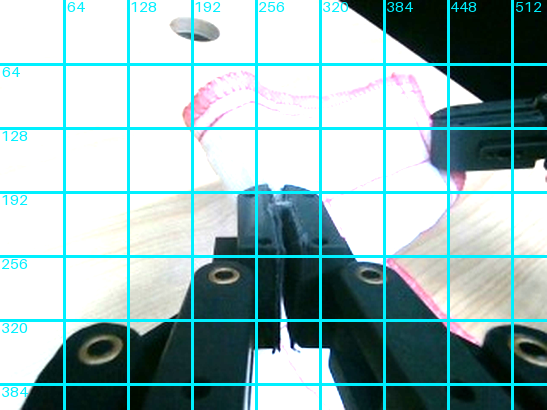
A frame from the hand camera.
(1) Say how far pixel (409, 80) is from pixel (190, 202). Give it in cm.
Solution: 13.6 cm.
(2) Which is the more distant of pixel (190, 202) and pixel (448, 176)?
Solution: Pixel (190, 202).
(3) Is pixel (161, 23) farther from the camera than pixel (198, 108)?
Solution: Yes.
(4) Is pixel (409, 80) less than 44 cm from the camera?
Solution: Yes.
